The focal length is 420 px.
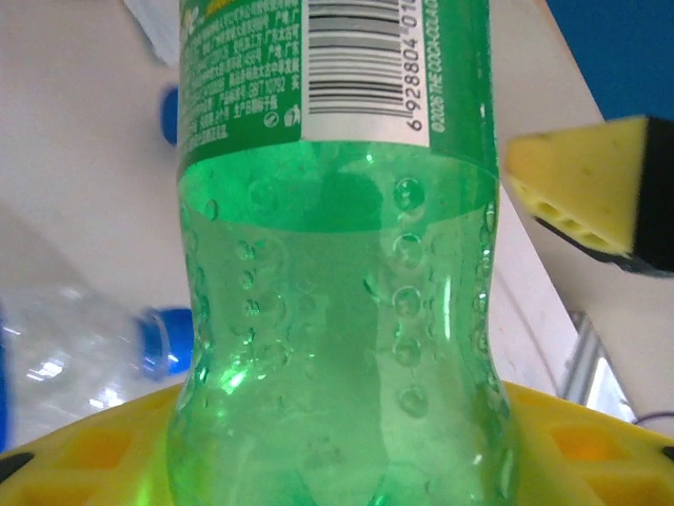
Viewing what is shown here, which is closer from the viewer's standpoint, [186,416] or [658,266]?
[186,416]

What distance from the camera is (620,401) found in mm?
590

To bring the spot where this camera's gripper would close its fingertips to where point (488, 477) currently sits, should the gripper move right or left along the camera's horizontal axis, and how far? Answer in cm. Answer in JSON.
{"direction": "right", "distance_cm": 2.0}

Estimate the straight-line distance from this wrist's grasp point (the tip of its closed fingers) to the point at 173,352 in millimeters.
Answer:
105

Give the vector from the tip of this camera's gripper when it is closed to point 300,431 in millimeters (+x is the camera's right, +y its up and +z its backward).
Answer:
(-7, 11, 38)

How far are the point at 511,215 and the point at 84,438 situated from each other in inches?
21.71

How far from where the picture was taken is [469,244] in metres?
0.064

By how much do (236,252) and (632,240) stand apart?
16.8 cm

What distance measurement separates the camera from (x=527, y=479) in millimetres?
66

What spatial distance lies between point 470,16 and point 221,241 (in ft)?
0.172

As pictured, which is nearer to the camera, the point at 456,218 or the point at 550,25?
the point at 456,218

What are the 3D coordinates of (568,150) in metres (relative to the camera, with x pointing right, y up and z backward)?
(0.093, 0.041, -0.166)

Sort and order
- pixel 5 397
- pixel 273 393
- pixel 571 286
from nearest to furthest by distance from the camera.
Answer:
pixel 273 393 < pixel 5 397 < pixel 571 286

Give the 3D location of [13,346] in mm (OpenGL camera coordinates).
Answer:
(-134, -39, -169)

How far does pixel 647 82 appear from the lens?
1.582ft

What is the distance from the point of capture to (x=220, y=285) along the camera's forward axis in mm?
64

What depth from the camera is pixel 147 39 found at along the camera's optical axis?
259mm

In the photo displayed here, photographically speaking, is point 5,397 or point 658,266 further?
point 658,266

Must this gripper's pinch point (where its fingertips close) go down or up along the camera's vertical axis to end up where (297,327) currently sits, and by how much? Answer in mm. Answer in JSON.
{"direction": "up", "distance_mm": 24}

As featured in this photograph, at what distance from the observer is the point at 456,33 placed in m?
0.062

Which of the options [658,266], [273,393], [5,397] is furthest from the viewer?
[658,266]

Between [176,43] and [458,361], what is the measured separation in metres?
0.286

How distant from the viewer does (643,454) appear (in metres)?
0.061

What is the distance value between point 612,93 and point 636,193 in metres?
0.437

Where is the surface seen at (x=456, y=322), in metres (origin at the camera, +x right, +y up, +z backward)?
(0.018, -0.010, -0.062)

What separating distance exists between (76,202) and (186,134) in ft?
0.557

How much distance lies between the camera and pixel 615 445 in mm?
66
